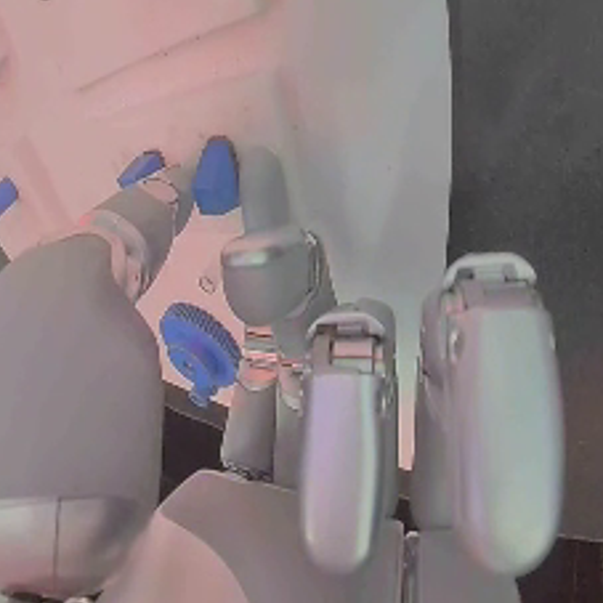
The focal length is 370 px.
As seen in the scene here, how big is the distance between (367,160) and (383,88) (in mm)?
21

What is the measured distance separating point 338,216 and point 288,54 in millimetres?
50

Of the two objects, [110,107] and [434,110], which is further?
[110,107]

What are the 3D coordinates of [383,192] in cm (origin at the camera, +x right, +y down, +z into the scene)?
(2.9, -2.9, 12.1)

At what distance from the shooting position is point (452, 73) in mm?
91

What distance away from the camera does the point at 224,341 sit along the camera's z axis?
0.698 feet

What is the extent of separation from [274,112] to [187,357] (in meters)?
0.153

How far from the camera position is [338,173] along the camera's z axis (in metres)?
0.122

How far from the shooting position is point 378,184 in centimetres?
11.9

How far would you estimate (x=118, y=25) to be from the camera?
102mm

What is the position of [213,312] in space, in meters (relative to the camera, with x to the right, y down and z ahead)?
(-0.052, 0.005, 0.210)

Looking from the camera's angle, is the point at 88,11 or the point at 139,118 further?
the point at 139,118

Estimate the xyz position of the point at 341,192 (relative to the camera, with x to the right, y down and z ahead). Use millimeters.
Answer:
(15, -31, 127)

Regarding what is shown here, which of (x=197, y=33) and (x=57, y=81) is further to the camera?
(x=57, y=81)

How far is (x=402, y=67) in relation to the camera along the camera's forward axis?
3.69 inches

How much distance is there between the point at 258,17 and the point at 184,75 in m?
0.035

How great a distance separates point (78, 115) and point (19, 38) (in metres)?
0.048

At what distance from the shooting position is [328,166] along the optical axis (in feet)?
0.399

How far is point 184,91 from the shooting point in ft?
0.383

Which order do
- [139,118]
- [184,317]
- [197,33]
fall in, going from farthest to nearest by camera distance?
[184,317]
[139,118]
[197,33]

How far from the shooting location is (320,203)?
0.434 feet

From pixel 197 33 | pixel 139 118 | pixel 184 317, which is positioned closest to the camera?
pixel 197 33
